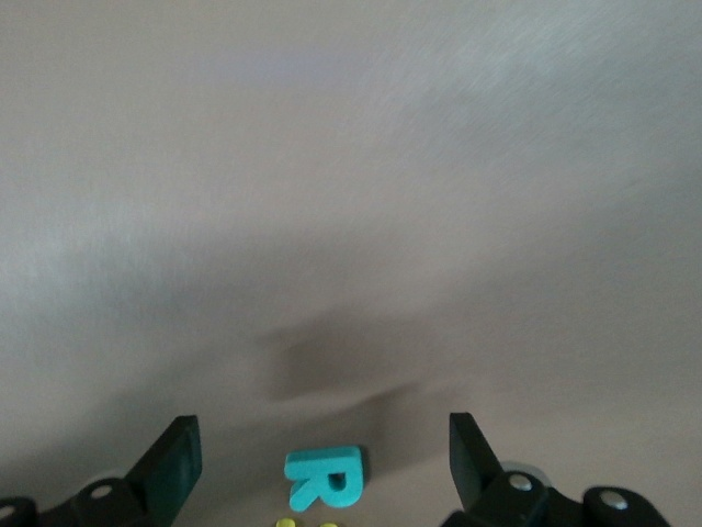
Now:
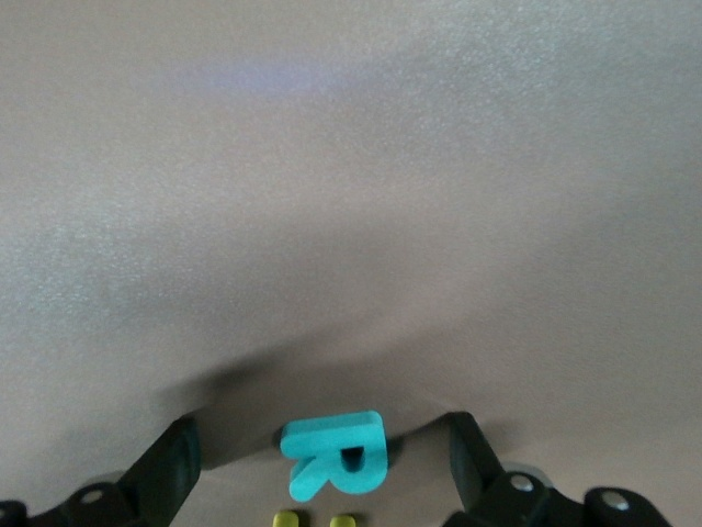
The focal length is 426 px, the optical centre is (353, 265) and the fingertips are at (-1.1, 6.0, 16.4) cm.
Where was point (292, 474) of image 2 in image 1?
[291, 492]
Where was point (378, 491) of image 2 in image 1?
[356, 505]
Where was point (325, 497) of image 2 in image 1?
[316, 509]
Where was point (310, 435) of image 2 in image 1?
[304, 463]
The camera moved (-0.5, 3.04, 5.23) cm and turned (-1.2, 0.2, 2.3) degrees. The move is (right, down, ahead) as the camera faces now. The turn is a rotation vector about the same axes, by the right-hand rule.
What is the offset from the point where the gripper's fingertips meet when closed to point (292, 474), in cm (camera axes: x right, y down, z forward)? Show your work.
Same point in image 1: (291, 492)
Lens distortion: small
With the camera's turn undone = (291, 492) rotated by (1.2, -0.2, -2.3) degrees = (299, 483)
Parallax in y = 483 - 474 = 9 px, too small to triangulate
Estimated depth ≈ 14.5 cm
Right of the camera = (x - centre x) * depth / focal length = (292 - 353) * 14.5 / 426 = -2.1 cm
Down from the camera = (y - centre y) * depth / focal length = (474 - 265) * 14.5 / 426 = 7.1 cm
From the fingertips = (right, down, depth) - fingertips = (-2.1, 7.1, 14.5) - (-1.1, 6.0, 16.4) = (-1.0, 1.1, -1.9) cm
Is that point where the fingertips would close? yes
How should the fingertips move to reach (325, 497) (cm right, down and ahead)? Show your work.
Same point in image 1: (316, 509)
Lens distortion: small
With the camera's turn undone = (316, 509) rotated by (1.2, -0.2, -2.3) degrees = (324, 499)
Parallax in y = 499 - 497 = 2 px, too small to triangulate
Estimated depth ≈ 14.9 cm
Right of the camera = (x - centre x) * depth / focal length = (325 - 353) * 14.9 / 426 = -1.0 cm
Down from the camera = (y - centre y) * depth / focal length = (497 - 265) * 14.9 / 426 = 8.1 cm
From the fingertips = (right, down, depth) - fingertips = (-1.0, 8.1, 14.9) - (-1.1, 6.0, 16.4) = (0.1, 2.1, -1.5) cm
Is that point where the fingertips would close? no
